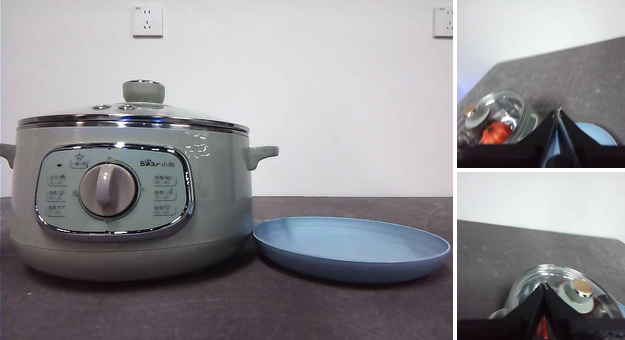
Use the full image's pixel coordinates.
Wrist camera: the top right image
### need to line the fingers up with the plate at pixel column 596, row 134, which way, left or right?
right

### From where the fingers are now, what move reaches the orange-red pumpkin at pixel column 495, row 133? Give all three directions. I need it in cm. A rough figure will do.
left: 16 centimeters, down: 20 centimeters and forward: 22 centimeters

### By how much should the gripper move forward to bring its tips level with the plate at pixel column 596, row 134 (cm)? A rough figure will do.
around 21 centimeters

